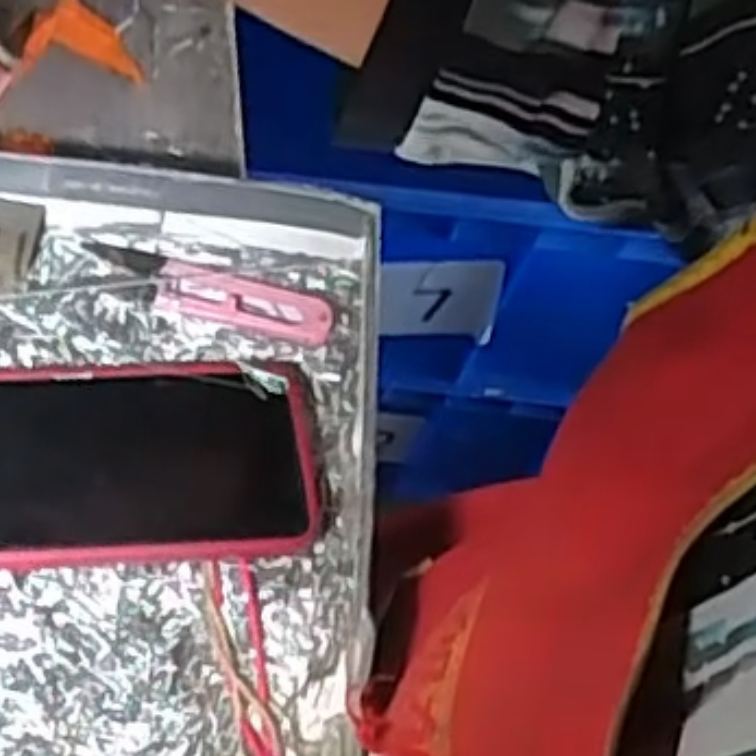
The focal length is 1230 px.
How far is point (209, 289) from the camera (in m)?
0.48
